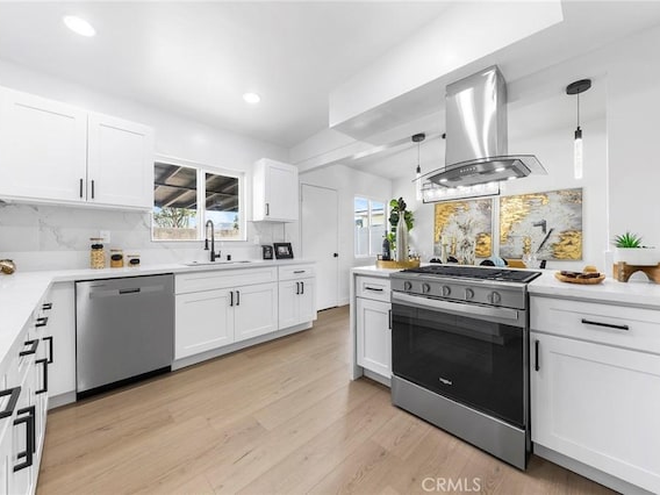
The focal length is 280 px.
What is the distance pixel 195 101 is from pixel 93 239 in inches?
65.5

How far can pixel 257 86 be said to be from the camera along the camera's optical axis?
2.60 meters

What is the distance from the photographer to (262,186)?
3.61 metres

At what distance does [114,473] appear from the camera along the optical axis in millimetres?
1397

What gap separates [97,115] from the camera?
2295 mm

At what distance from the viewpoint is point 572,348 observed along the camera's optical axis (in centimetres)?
134

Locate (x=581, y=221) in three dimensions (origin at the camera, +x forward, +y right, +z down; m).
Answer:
(3.90, 3.51, -0.36)

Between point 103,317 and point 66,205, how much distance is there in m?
1.02

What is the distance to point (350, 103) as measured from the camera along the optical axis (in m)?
2.50

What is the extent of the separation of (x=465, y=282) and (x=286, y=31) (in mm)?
2079

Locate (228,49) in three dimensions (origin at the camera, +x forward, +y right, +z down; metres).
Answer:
(2.09, -0.78, -1.51)

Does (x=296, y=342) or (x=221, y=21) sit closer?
(x=221, y=21)

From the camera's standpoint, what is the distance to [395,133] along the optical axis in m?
2.79

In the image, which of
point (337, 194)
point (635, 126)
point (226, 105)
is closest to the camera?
point (635, 126)

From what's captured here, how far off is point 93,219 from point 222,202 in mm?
1362

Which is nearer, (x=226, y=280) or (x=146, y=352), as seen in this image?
(x=146, y=352)

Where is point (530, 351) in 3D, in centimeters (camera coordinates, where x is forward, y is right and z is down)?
(145, 104, 54)

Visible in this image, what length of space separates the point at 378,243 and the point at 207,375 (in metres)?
4.51

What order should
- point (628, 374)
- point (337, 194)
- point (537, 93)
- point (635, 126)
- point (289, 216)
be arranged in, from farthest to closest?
point (337, 194) > point (289, 216) > point (537, 93) > point (635, 126) > point (628, 374)

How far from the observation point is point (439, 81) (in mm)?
1928

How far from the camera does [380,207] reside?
6.22 m

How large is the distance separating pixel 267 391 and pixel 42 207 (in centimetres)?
245
